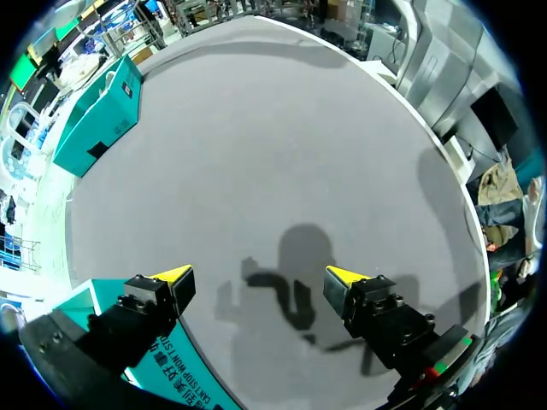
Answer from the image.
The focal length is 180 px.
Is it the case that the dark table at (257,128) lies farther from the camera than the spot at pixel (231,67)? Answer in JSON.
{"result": false}
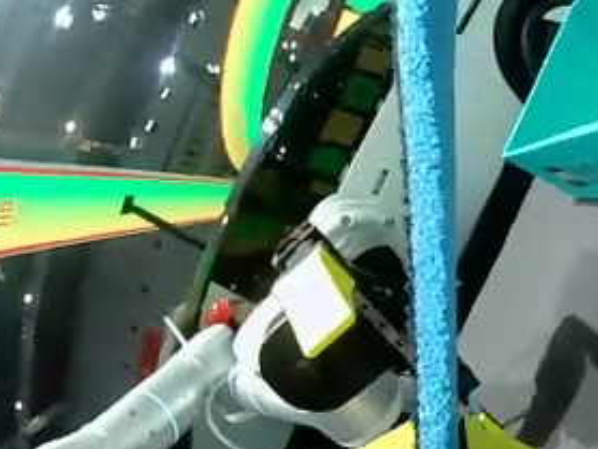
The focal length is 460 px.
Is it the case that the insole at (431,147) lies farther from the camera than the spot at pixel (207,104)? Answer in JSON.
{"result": false}
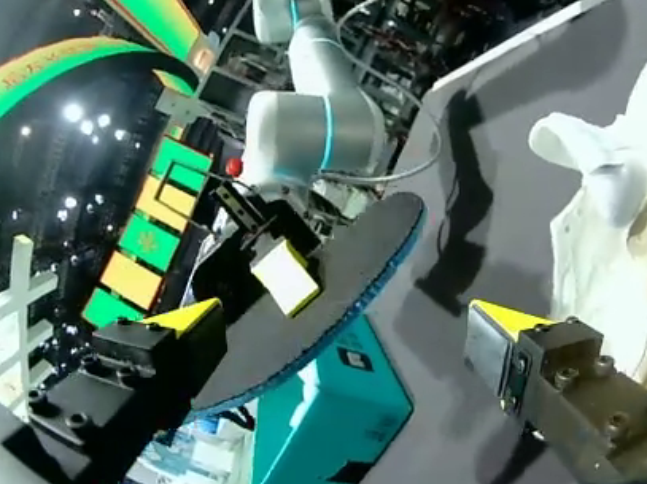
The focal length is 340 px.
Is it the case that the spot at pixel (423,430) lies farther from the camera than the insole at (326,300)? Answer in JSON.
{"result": true}
